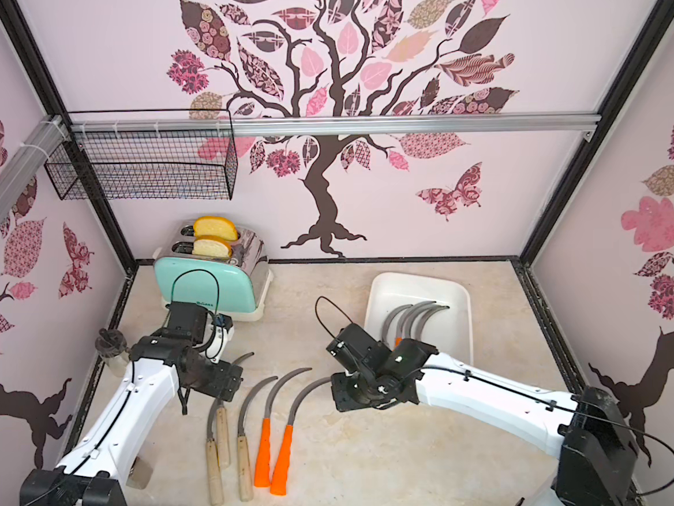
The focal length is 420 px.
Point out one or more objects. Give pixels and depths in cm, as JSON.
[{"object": "pale bread slice", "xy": [210, 246], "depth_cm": 99.8}, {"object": "yellow bread slice", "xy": [208, 224], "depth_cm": 101.7}, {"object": "wooden handle sickle", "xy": [216, 482], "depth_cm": 83.6}]
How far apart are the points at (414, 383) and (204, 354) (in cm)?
37.6
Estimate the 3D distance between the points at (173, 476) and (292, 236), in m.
0.70
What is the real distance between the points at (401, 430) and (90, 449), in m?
0.65
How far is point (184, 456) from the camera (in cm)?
88.1
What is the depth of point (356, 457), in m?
0.88
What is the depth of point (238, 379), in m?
0.78
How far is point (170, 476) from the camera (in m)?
0.85
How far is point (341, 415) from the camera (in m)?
0.94
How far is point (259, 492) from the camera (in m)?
0.83
